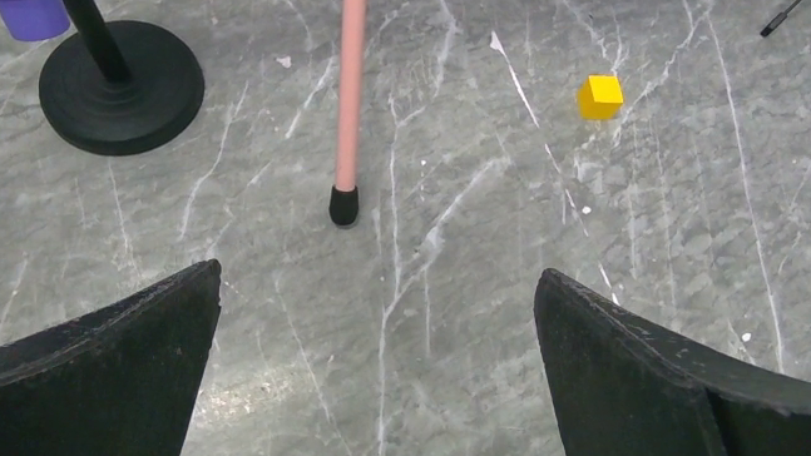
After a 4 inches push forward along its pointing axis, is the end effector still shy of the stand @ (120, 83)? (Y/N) Y.
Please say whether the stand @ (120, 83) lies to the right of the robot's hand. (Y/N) N.
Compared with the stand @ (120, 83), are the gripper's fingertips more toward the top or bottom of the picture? Bottom.
